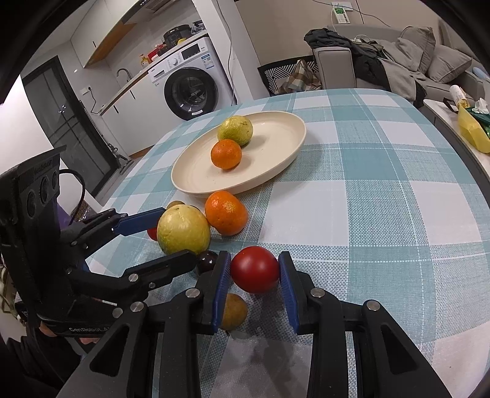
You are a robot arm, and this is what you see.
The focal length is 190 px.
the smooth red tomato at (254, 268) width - 0.03 m
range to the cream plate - 0.26 m
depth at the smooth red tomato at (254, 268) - 0.11 m
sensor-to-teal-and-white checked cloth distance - 0.13 m
